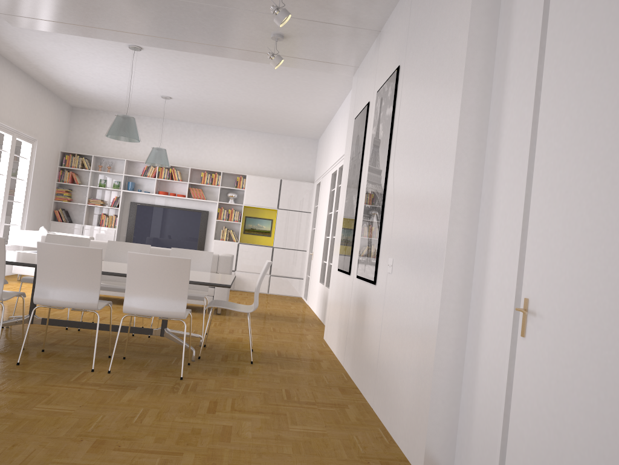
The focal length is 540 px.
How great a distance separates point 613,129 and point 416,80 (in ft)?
7.02

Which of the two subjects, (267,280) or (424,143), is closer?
(424,143)

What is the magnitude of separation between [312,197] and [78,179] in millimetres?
4944

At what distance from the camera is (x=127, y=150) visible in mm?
11611

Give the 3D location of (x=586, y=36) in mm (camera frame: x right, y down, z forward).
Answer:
(1037, -690, 2006)

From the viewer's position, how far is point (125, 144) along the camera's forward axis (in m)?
11.6

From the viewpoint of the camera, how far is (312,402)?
12.8ft

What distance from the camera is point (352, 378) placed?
4.71 metres

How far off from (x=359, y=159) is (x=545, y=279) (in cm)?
359

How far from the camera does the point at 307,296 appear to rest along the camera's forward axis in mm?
10358

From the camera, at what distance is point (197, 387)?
3.93 metres

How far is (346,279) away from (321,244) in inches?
146

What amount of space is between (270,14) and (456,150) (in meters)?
3.13

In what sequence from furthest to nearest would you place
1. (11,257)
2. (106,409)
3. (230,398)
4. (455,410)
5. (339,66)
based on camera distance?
(339,66)
(11,257)
(230,398)
(106,409)
(455,410)

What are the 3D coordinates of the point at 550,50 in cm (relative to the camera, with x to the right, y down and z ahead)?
(102, -72, 226)

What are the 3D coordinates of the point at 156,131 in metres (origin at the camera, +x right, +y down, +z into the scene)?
(-3.34, -1.95, 11.69)

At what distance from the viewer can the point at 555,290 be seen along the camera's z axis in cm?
201

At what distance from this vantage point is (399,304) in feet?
11.6

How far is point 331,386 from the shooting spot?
14.5ft

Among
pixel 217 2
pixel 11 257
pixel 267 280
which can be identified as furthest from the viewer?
pixel 267 280

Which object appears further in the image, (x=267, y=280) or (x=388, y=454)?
(x=267, y=280)

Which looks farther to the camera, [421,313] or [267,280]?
[267,280]

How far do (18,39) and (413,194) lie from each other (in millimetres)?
6581
